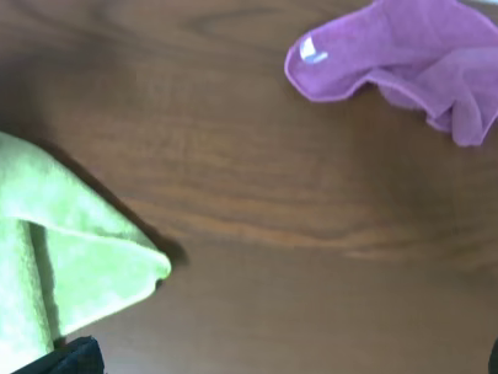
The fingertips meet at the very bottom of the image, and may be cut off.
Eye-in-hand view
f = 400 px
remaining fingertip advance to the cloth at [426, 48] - 415 millimetres
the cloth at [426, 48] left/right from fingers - 149 millimetres right
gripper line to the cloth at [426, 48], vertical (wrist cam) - 61 millimetres up
